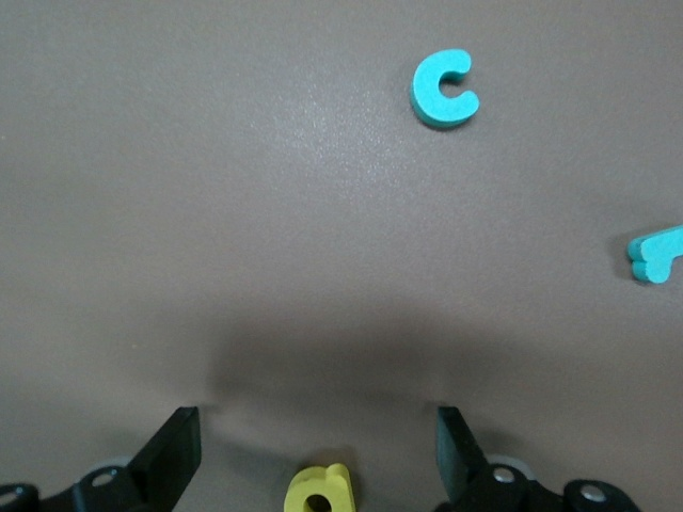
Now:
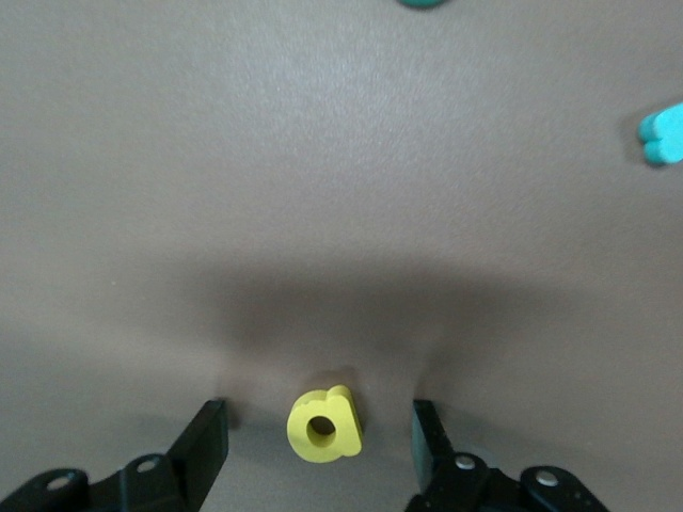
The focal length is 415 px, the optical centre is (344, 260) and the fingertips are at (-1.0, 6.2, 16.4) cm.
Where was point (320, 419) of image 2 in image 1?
[317, 498]
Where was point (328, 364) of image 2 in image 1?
[327, 439]
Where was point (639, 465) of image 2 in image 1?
out of view
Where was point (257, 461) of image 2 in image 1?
out of view
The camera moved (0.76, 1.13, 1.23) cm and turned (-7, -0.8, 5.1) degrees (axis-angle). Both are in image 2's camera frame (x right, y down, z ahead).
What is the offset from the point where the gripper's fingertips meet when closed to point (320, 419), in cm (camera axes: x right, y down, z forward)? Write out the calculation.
Match in image 1: (317, 498)
Lens distortion: small
Corrected for the turn = (317, 498) rotated by (7, 0.8, -5.1) degrees = (342, 436)
Parallax in x = 342 - 320 = 22 px
Pixels from centre = 342 - 344 = -2 px
Depth = (focal length × move right - pixels from centre × move ahead) / parallax = (415 × 0.76 - (-2) × 1.23) / 22 = (315.4 - (-2.46)) / 22 = 317.86 / 22 = 14.4 cm
Right of the camera = (x - centre x) × depth / focal length = (320 - 344) × 14.4 / 415 = -0.8 cm
Down from the camera = (y - centre y) × depth / focal length = (419 - 260) × 14.4 / 415 = 5.5 cm
From the fingertips = (right, down, depth) - fingertips = (-0.8, 5.5, 14.4) - (-1.0, 6.2, 16.4) = (0.2, -0.7, -2.0) cm
Is that point where the fingertips would close? yes
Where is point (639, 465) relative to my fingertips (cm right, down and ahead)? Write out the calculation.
Match in image 1: out of view, so can't triangulate
Estimated depth ≈ 15.1 cm
Right of the camera ≈ 10.9 cm
Down from the camera ≈ 7.5 cm
From the fingertips = (right, down, depth) - fingertips = (10.9, 7.5, 15.1) - (-1.0, 6.2, 16.4) = (11.9, 1.3, -1.3) cm
Is that point where the fingertips would close? no
